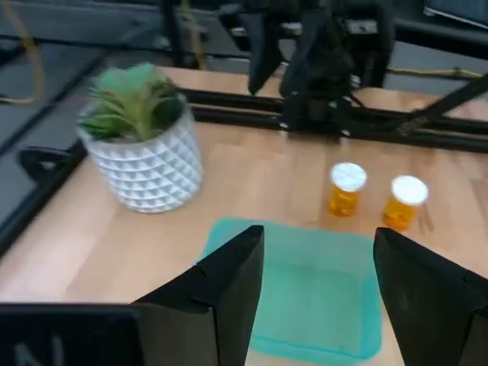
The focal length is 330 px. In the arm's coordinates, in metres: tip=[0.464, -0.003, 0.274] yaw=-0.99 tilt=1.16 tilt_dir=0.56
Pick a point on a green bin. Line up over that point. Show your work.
Green bin: pixel (308, 290)
Where the gripper would land: below the image
Offset right in the image ~ 0.024 m
Offset up in the image ~ 0.134 m
Image right, in the arm's axes = (cos(yaw), sin(yaw)) = (cos(-0.99), sin(-0.99)) = (0.549, -0.836)
Image up, in the arm's axes = (-sin(yaw), cos(yaw)) = (0.836, 0.549)
Move = offset right * image right + offset up * image up = 0.024 * (0.549, -0.836) + 0.134 * (0.836, 0.549) = (0.125, 0.054) m
Target = tip + move = (0.464, -0.003) + (0.125, 0.054) = (0.589, 0.051) m
Distance to move = sqrt(0.125**2 + 0.054**2) = 0.136 m
Lined up to begin with (within 0.02 m)? 0.136 >= 0.02, so no
